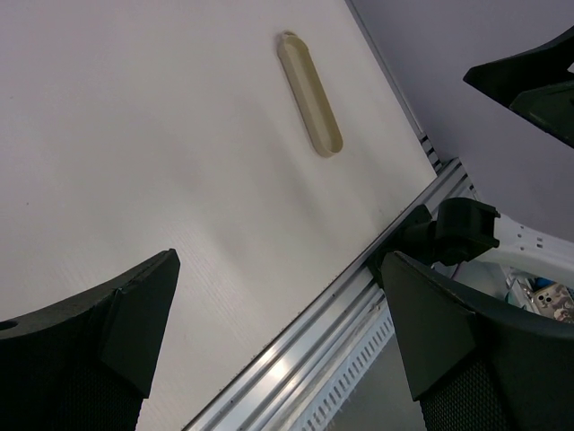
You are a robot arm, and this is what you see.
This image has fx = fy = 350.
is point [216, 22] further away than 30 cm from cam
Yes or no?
yes
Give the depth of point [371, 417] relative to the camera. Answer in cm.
About 48.5 cm.
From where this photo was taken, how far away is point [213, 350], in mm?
It's 382 mm away.
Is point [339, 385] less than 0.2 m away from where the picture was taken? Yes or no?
no
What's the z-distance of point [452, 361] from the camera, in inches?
Somewhere near 3.5 in.
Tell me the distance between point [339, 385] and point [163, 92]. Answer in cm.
Approximately 43.3 cm.
